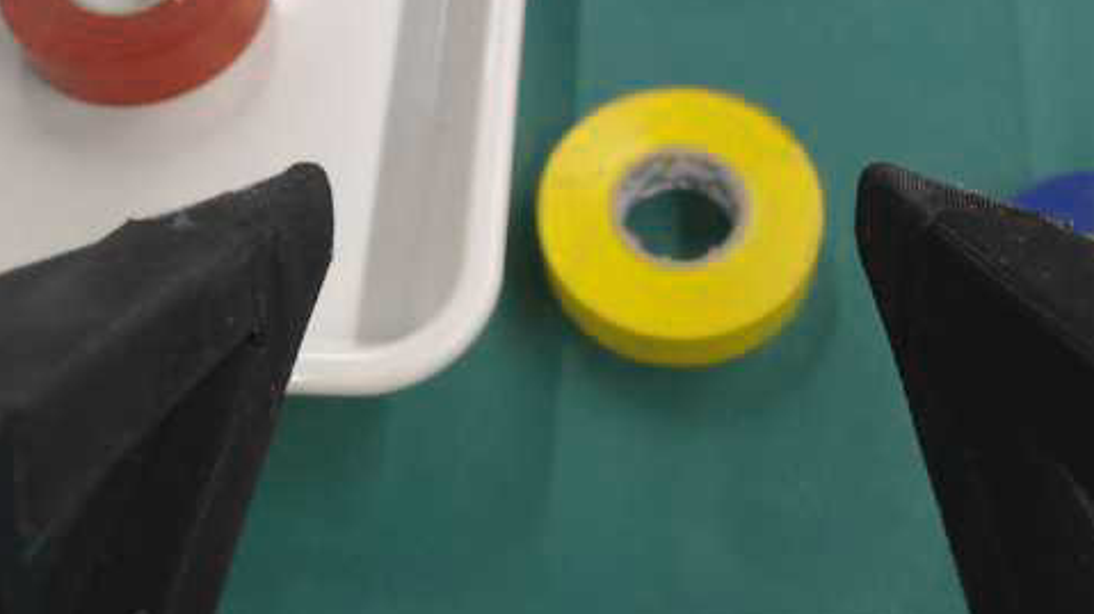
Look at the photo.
the yellow tape distance to camera: 0.366 metres
the yellow tape grip opening: 0.074 metres
